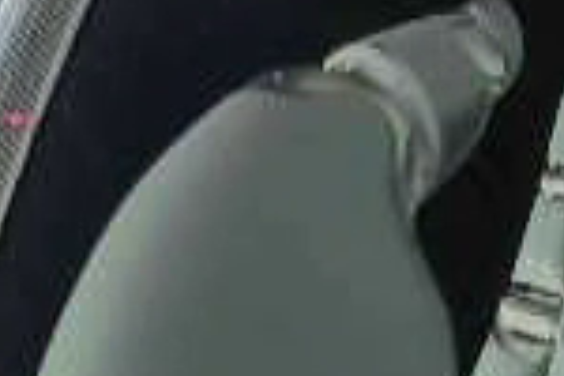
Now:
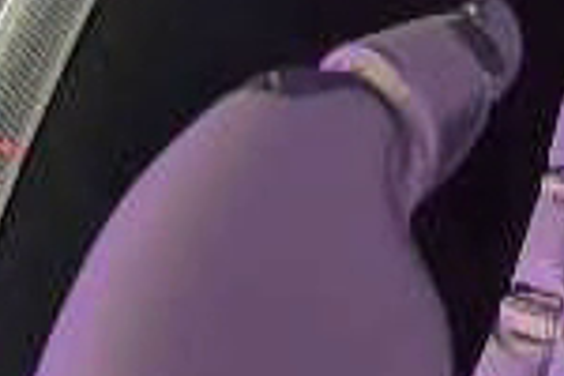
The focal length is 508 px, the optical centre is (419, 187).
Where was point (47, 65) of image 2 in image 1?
[56, 36]
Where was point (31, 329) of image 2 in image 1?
[46, 296]
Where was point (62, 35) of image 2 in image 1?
[70, 6]
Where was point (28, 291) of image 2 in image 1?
[42, 259]
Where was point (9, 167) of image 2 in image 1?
[21, 137]
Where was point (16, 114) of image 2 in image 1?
[27, 86]
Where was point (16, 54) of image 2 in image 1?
[26, 26]
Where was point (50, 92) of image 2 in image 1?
[60, 62]
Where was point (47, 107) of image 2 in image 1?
[56, 77]
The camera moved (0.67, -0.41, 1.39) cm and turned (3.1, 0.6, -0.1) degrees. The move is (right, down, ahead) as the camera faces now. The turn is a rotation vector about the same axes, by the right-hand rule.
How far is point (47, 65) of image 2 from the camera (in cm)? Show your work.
Match in image 1: (56, 36)
Lens distortion: too large to triangulate
Depth by eye ≈ 100.9 cm
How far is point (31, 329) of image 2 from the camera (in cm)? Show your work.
Match in image 1: (46, 296)
Lens distortion: too large to triangulate
Depth by eye ≈ 74.0 cm
